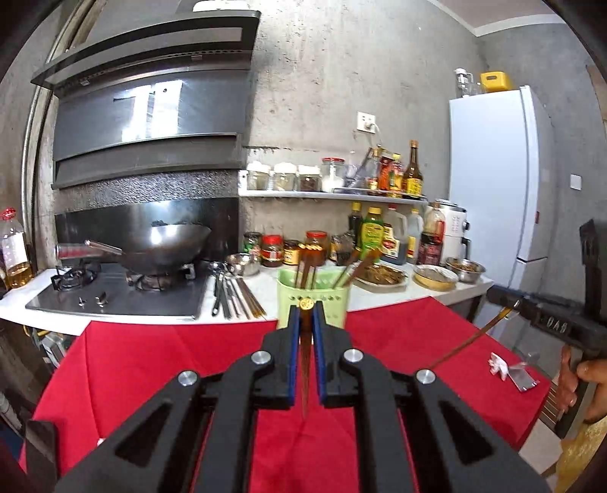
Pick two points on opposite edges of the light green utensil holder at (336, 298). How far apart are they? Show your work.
Actual span ≈ 13.5 cm
Edges: (278, 298), (348, 298)
Span in pixels = 348 - 278 = 70 px
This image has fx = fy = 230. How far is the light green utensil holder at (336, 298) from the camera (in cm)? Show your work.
Depth = focal length * actual span / span in pixels = 230 * 13.5 / 70 = 44.4 cm
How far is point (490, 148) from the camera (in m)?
0.764
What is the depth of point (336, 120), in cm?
85.1
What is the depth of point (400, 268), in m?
0.941
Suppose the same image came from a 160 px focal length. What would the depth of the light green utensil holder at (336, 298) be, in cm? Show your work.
Depth = focal length * actual span / span in pixels = 160 * 13.5 / 70 = 30.9 cm
